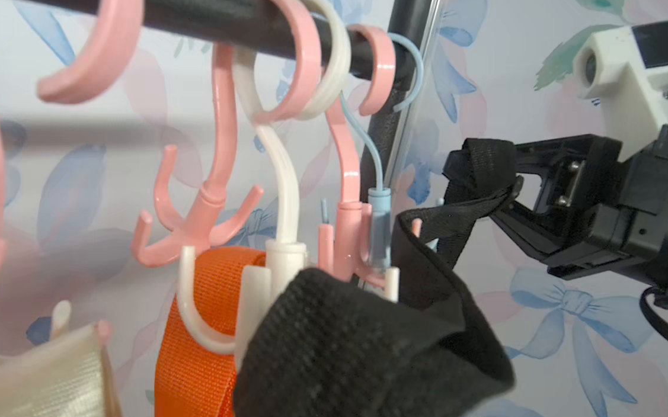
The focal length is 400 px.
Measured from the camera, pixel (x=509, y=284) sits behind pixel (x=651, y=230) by thirty-six centimetres.
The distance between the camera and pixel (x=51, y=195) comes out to twenty-eight centimetres.
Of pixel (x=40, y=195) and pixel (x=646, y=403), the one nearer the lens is pixel (x=40, y=195).
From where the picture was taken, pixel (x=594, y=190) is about twenty-five centimetres away.
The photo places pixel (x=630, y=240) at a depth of twenty-two centimetres.
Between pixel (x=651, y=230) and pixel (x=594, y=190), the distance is four centimetres.
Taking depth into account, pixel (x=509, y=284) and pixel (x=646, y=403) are eighteen centimetres apart.
